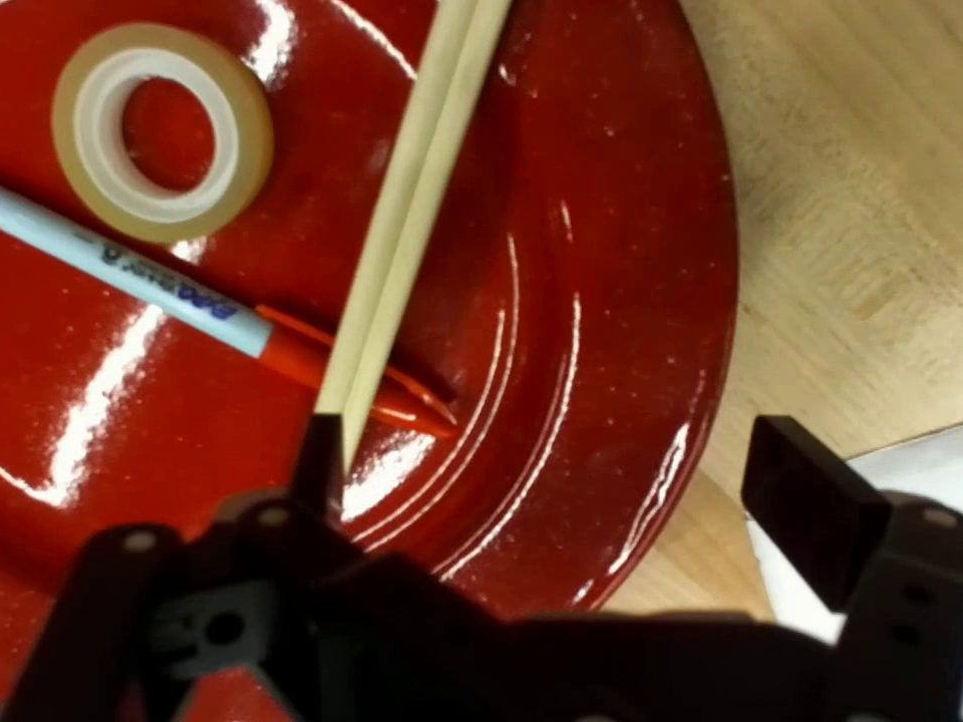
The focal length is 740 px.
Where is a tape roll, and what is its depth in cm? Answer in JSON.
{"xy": [135, 53], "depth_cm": 15.3}
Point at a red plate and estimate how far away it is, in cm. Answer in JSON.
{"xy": [6, 414], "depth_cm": 19.9}
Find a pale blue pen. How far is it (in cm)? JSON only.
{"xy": [278, 339], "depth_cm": 17.6}
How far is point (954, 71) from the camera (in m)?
0.161
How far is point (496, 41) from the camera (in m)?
0.145
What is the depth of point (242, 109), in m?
0.157
